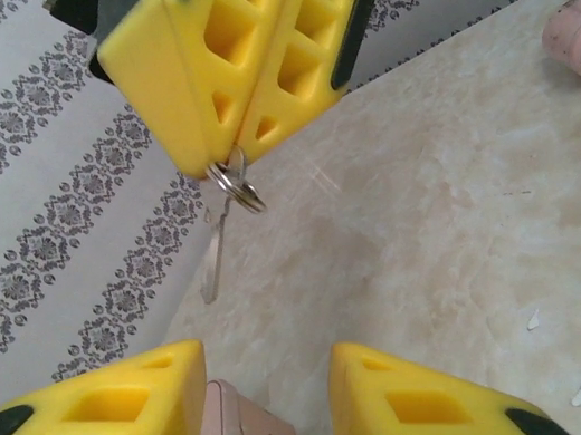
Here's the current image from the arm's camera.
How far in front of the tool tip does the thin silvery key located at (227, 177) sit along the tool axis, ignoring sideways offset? approximately 1.8 centimeters
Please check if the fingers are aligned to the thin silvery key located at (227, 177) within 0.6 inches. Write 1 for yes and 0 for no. 0
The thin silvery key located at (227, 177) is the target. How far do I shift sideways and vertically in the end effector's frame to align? left 0.9 centimeters, then up 3.6 centimeters
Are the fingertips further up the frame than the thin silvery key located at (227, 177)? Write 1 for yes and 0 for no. 0
